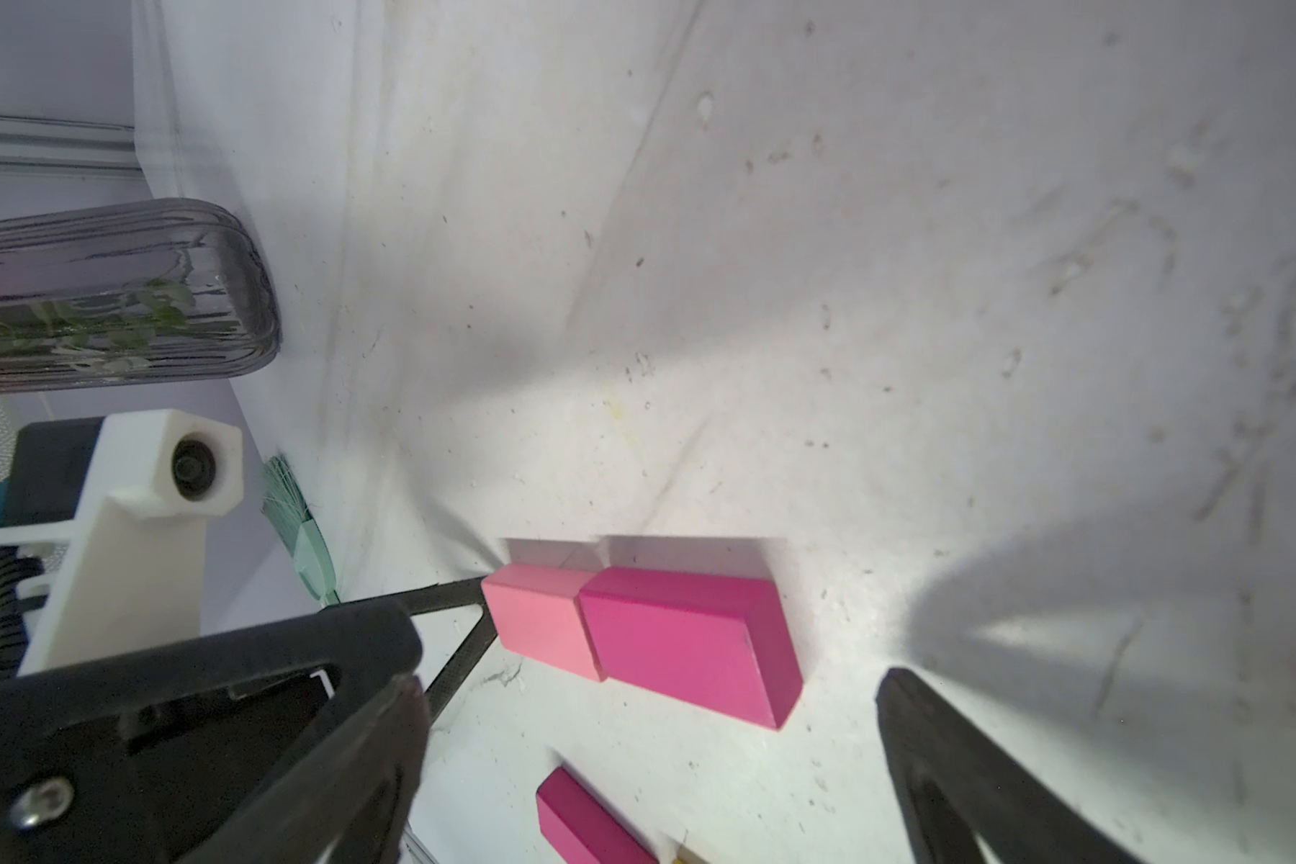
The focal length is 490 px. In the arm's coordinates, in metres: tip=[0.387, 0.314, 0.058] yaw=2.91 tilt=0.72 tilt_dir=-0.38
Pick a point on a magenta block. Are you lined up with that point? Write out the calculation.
Magenta block: pixel (687, 634)
Spot straight below the gripper: (719, 627)
Offset right in the picture ≈ -0.009 m
Offset up in the picture ≈ -0.007 m
Picture right, in the arm's axes = (cos(yaw), sin(yaw)) = (cos(2.91), sin(2.91)) = (-0.973, 0.230)
Picture up, in the arm's axes = (-sin(yaw), cos(yaw)) = (-0.230, -0.973)
Move = offset right × picture right + offset up × picture up = -0.009 × (-0.973, 0.230) + (-0.007) × (-0.230, -0.973) = (0.010, 0.005) m
Target = tip + move = (0.387, 0.314) + (0.010, 0.005) = (0.397, 0.319) m
Distance to move = √(0.010² + 0.005²) = 0.011 m
Lined up (within 0.02 m)? 0.011 < 0.02, so yes
